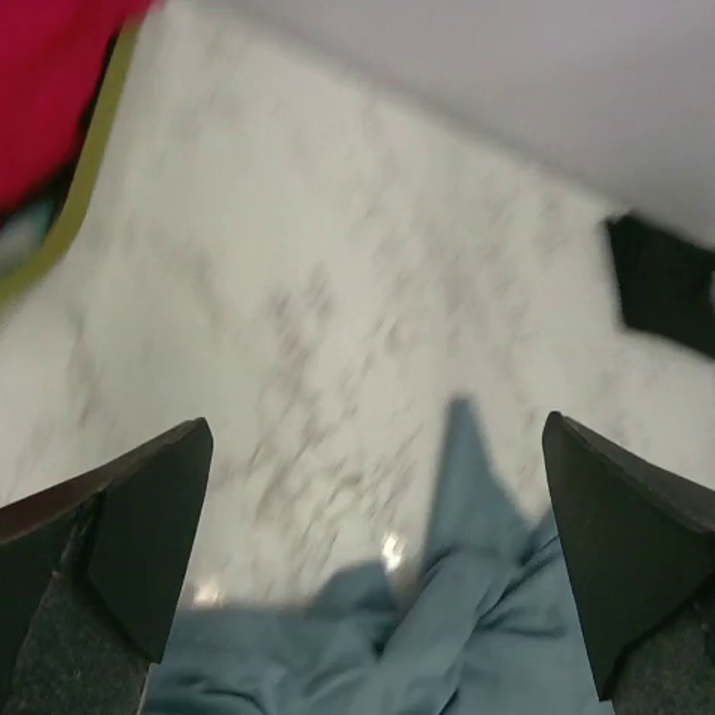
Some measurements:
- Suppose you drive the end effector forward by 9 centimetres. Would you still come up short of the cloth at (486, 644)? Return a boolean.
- False
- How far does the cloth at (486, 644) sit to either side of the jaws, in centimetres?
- Right by 9.6 centimetres.
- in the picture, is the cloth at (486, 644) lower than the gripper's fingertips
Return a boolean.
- True.
